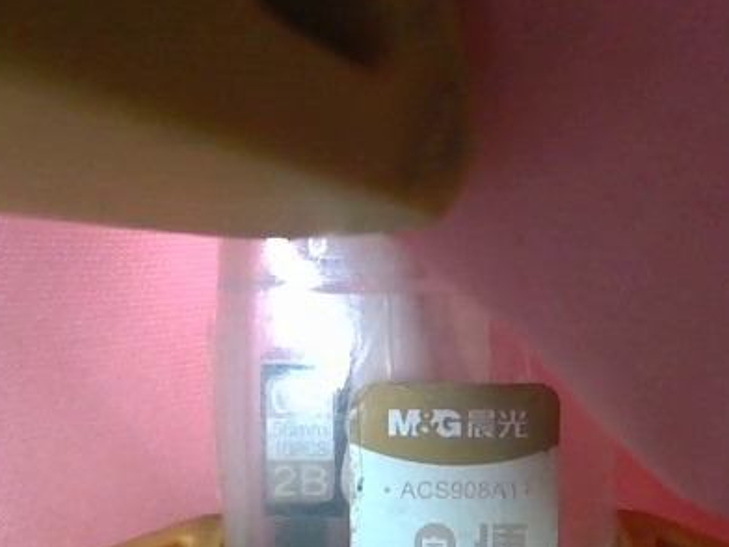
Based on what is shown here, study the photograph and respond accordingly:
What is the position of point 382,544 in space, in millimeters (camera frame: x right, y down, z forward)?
(2, 25, 68)

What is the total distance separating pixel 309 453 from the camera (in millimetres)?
72

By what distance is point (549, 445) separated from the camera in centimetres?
6.8

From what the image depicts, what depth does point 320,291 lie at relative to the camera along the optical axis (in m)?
0.073

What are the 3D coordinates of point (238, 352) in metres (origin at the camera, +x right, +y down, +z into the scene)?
(-0.013, 0.008, 0.075)

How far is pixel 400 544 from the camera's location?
6.8 centimetres

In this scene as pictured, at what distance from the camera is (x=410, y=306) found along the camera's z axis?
0.072 metres

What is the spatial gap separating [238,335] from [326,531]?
0.021m

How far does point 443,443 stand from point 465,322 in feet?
0.042

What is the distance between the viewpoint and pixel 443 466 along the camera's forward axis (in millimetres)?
67

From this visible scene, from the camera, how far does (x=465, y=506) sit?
6.7 centimetres

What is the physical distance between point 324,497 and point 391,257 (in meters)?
0.024

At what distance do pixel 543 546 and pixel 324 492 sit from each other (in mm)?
22

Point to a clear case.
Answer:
(443, 497)

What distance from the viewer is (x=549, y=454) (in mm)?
68
